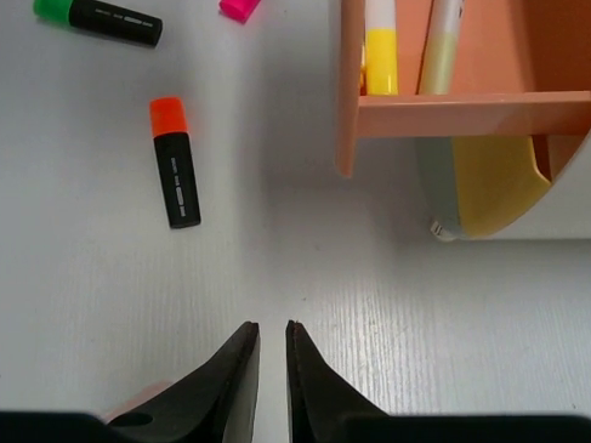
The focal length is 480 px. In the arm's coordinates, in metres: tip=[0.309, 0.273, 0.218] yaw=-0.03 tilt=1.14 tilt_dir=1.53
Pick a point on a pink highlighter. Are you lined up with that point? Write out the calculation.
Pink highlighter: at (239, 10)
Spot straight below the gripper: (273, 372)
Offset right in the image ≈ -0.034 m
Offset up in the image ≈ 0.296 m
Image right, in the arm's axes = (cos(yaw), sin(yaw)) = (cos(-0.03), sin(-0.03)) = (1.000, -0.030)
Image up, in the arm's axes = (-sin(yaw), cos(yaw)) = (0.030, 1.000)
Move = offset right × image right + offset up × image up = -0.034 × (1.000, -0.030) + 0.296 × (0.030, 1.000) = (-0.025, 0.297) m
New position = tip + move = (0.309, 0.273) + (-0.025, 0.297) = (0.284, 0.570) m
Distance to move = √((-0.025)² + 0.297²) = 0.298 m
Lined up (within 0.02 m)? 0.298 ≥ 0.02, so no
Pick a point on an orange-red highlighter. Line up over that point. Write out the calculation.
Orange-red highlighter: at (166, 111)
Spot straight below the gripper: (273, 372)
Offset right in the image ≈ -0.087 m
Offset up in the image ≈ 0.197 m
Image right, in the arm's axes = (cos(yaw), sin(yaw)) = (cos(-0.03), sin(-0.03)) = (1.000, -0.030)
Image up, in the arm's axes = (-sin(yaw), cos(yaw)) = (0.030, 1.000)
Move = offset right × image right + offset up × image up = -0.087 × (1.000, -0.030) + 0.197 × (0.030, 1.000) = (-0.081, 0.200) m
New position = tip + move = (0.309, 0.273) + (-0.081, 0.200) = (0.228, 0.473) m
Distance to move = √((-0.081)² + 0.200²) = 0.216 m
Lined up to begin with (within 0.02 m)? 0.216 ≥ 0.02, so no
